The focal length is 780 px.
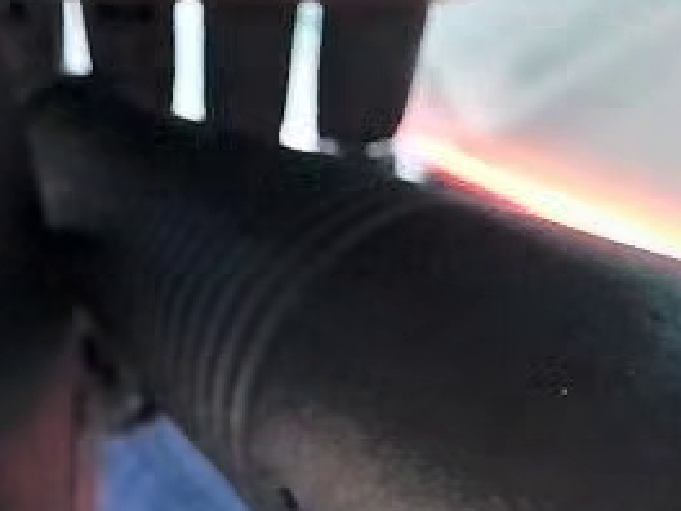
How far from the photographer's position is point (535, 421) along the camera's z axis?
0.058m

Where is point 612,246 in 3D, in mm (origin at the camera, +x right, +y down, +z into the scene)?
(21, -1, 71)

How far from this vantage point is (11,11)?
0.098 meters

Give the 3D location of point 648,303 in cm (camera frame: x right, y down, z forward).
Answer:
(2.2, 0.3, 6.4)

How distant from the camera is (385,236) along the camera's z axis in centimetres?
7.2

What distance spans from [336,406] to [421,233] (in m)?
0.018

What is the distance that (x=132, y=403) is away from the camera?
0.303 feet

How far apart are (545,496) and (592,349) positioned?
1.2 centimetres

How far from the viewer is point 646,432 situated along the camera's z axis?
0.055 metres

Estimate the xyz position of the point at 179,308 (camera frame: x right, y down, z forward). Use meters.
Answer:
(-0.016, 0.005, 0.076)

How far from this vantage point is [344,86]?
12.2cm

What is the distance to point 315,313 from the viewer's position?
2.69 inches

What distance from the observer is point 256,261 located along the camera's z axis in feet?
0.240

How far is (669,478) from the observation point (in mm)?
53
